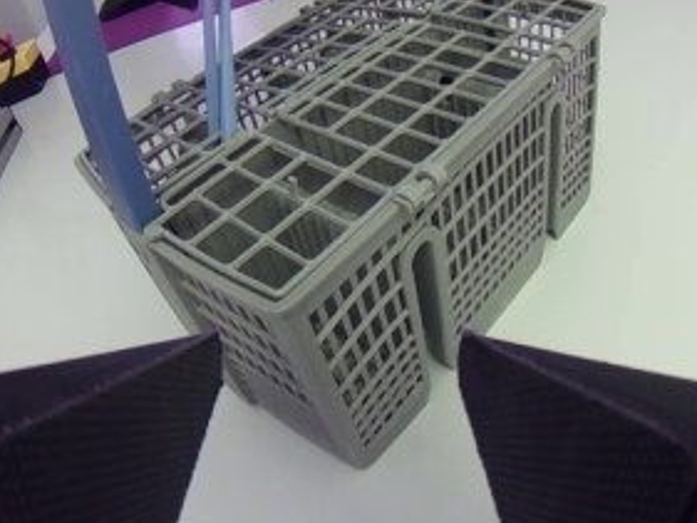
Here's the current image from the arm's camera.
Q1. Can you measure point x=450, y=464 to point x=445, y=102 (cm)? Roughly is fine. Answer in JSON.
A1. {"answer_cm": 15}

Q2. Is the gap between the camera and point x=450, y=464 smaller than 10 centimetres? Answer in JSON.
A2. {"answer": false}

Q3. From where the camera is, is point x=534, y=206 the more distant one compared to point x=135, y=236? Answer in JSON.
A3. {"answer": true}

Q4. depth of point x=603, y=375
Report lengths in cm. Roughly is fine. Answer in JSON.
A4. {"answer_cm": 7}

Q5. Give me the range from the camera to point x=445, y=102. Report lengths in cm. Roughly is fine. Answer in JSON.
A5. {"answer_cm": 20}

